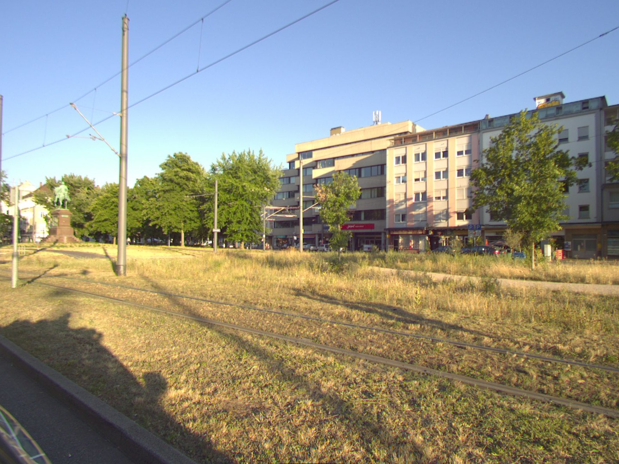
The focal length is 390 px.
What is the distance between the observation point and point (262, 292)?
11558 millimetres

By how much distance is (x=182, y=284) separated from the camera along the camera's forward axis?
1430cm

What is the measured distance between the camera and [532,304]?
9.01m

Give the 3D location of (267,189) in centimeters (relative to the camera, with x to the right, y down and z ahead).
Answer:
(-678, -671, 6310)

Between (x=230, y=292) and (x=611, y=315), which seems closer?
(x=611, y=315)

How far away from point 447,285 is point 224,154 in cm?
5664

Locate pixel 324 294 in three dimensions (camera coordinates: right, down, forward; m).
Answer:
(0.43, 1.77, 11.26)

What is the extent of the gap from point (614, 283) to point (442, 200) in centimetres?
4316

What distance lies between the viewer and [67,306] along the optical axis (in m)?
8.59

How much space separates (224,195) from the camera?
60.4 metres

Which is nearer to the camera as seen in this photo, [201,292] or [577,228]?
[201,292]

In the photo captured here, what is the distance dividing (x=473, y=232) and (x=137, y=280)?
122 ft

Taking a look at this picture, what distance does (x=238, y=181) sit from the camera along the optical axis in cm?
5893

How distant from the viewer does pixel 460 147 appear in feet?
176

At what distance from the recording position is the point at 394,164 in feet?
199

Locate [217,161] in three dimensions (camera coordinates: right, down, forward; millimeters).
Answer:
(-15179, -11371, 63506)

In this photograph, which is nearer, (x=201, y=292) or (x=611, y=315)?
(x=611, y=315)

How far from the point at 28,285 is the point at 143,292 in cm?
553

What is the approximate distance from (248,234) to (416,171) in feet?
90.4

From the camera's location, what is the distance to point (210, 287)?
13.0 m

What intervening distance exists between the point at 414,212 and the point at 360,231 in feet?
47.5

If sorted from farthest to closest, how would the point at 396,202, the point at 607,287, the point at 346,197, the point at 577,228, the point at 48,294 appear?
the point at 396,202, the point at 577,228, the point at 346,197, the point at 607,287, the point at 48,294

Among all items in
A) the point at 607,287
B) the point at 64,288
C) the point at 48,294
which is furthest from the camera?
the point at 64,288
